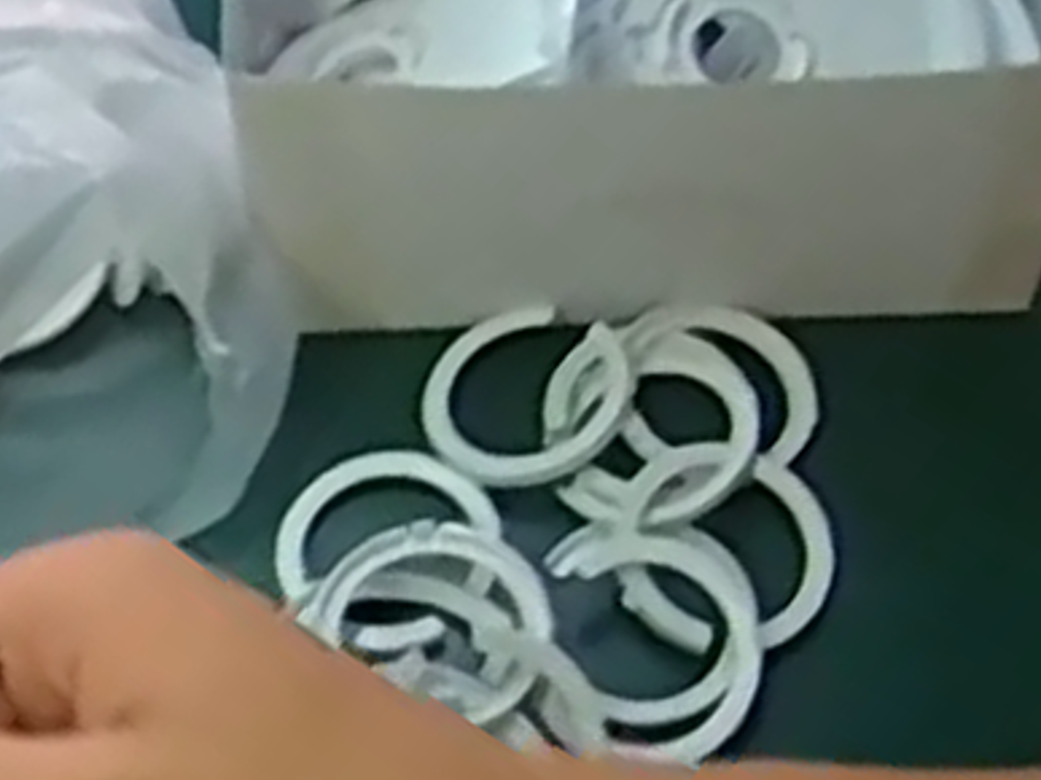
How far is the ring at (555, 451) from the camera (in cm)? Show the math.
Edges: (423, 391), (634, 390)
True span ≈ 5.2 cm
Apparent span = √((634 - 423)² + (391 - 390)²) = 211 px
Focal length ≈ 1960 px
Depth = focal length · true span / apparent span = 1960 · 5.2 / 211 = 48.3 cm
